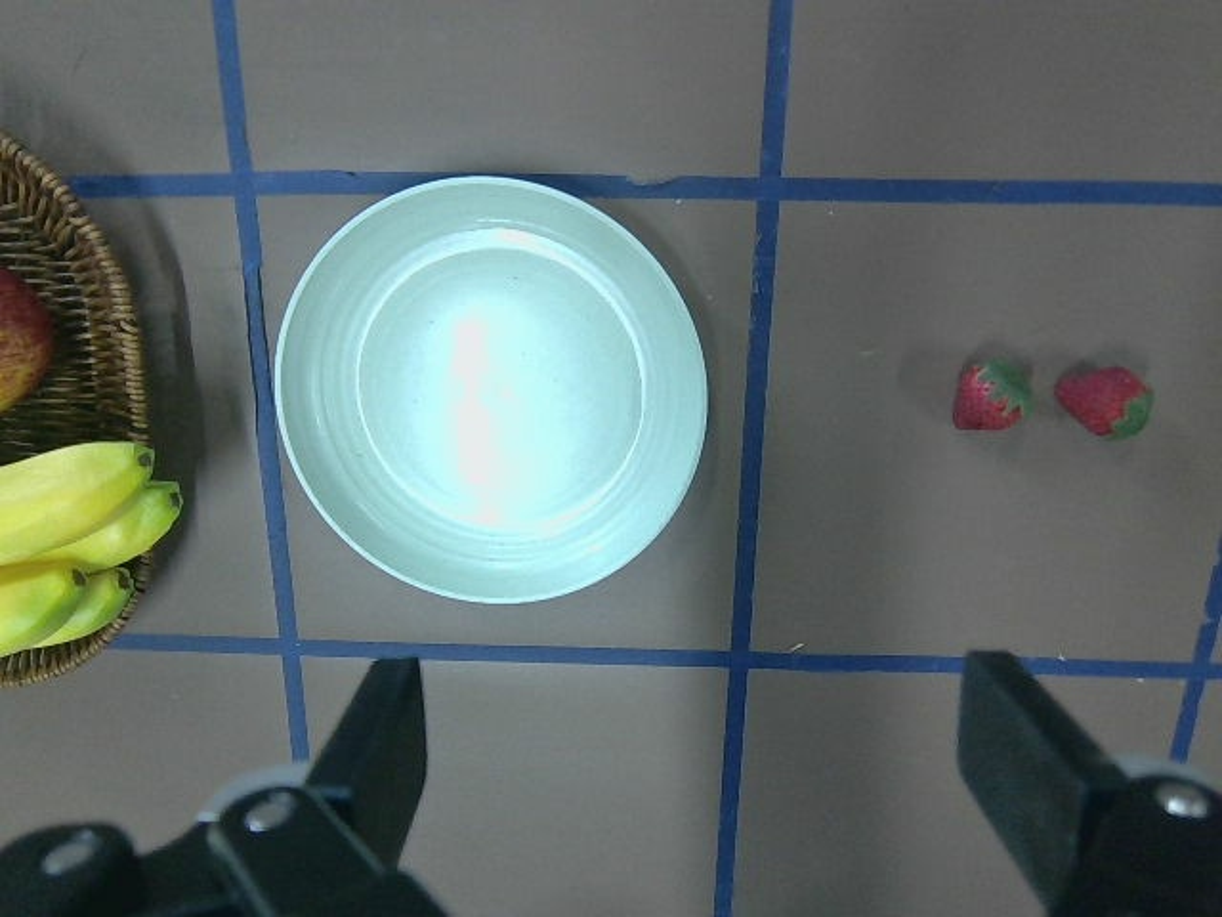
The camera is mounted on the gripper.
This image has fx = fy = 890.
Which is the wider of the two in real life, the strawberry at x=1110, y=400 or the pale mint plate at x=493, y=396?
The pale mint plate

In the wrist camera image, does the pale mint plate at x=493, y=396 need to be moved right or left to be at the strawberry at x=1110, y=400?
Right

